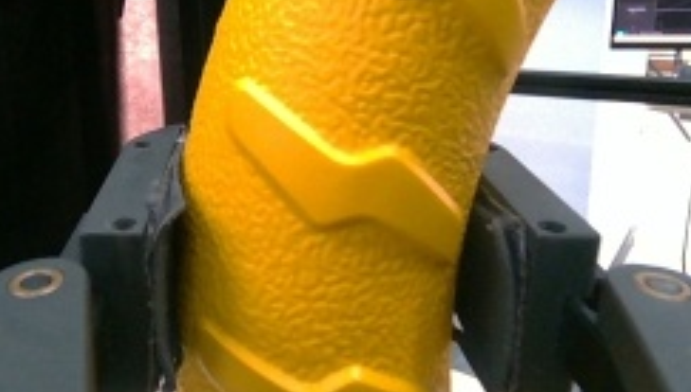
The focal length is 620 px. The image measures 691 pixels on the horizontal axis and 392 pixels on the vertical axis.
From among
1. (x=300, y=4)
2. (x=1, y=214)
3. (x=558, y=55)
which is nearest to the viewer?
(x=300, y=4)

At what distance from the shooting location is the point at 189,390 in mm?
85

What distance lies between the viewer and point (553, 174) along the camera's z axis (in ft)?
5.518

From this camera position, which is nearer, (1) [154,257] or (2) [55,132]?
(1) [154,257]

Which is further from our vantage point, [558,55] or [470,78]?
[558,55]

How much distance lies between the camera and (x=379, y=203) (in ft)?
0.235

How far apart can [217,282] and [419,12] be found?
0.132 ft

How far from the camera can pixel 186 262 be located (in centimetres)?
8.1

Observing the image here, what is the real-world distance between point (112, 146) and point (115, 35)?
0.267 m

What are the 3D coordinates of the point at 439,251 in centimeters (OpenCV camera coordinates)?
(1.1, 0.6, 7.7)

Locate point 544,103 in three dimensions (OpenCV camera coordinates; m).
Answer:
(0.498, -0.239, 1.640)

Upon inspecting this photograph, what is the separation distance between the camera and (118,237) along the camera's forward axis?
0.070 meters

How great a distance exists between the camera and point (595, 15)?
4.946ft

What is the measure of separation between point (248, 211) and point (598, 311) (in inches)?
1.64

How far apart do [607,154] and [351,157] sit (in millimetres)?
1747

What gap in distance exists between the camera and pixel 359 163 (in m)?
0.070

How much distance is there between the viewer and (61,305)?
0.064 m
